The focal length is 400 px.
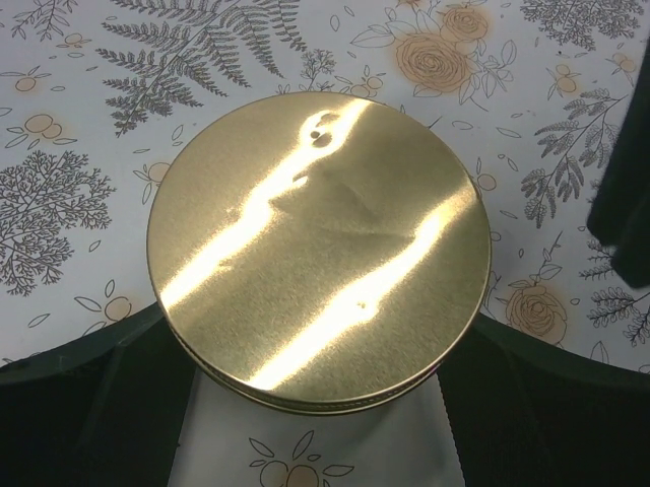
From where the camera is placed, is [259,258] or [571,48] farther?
[571,48]

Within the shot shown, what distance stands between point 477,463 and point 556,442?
3.8cm

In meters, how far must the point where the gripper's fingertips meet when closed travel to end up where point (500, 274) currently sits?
0.083

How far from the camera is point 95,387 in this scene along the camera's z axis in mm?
76

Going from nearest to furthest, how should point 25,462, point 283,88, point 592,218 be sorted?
1. point 25,462
2. point 592,218
3. point 283,88

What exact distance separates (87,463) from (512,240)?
0.566 ft

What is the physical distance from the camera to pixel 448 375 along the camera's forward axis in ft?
0.398

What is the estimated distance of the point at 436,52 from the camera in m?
0.218

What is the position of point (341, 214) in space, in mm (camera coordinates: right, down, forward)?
(6, -8, 92)

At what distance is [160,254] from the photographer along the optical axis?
8.7 centimetres

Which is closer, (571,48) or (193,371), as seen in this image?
(193,371)

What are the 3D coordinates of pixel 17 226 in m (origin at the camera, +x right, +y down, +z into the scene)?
(-0.118, -0.008, 0.156)

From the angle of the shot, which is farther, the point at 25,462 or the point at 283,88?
the point at 283,88

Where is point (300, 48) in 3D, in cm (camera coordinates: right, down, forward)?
(-0.9, -10.5, 20.8)

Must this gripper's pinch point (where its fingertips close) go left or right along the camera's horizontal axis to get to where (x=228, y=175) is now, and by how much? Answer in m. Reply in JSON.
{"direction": "left", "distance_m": 0.020}

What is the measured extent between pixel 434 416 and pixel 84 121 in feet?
0.630

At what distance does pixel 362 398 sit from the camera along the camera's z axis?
7.8 centimetres

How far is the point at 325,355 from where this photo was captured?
8.0cm

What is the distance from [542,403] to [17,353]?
0.529ft

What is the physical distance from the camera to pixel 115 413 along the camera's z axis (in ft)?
0.273

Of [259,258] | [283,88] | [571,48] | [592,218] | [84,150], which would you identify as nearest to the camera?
[259,258]

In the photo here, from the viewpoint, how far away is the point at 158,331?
0.106 m

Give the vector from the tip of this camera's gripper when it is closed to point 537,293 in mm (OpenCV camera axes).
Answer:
(96, 2, 20)

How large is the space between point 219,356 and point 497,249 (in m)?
0.140

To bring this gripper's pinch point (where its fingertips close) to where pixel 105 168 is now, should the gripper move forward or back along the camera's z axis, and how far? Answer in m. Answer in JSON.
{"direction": "forward", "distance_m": 0.020}

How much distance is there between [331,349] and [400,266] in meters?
0.024

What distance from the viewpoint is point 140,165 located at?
0.172 metres
